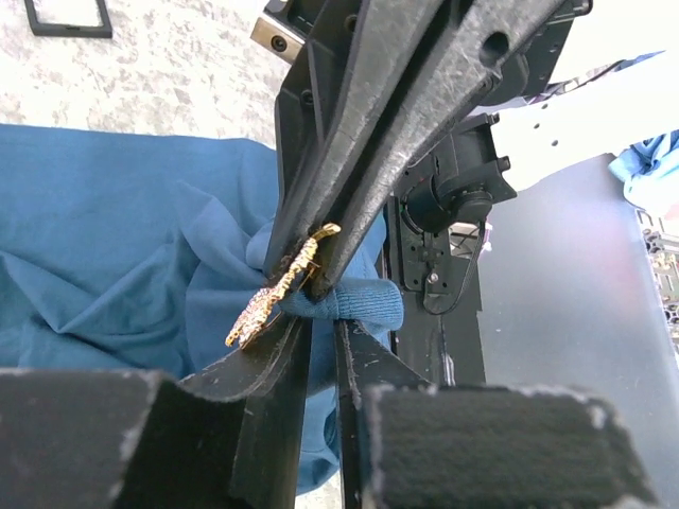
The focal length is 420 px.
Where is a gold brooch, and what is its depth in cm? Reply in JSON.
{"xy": [250, 322], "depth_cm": 10.4}
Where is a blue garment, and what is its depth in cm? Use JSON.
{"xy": [135, 235], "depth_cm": 37.2}
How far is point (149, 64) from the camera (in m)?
0.437
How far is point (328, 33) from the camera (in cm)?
12.8
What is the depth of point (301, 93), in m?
0.144
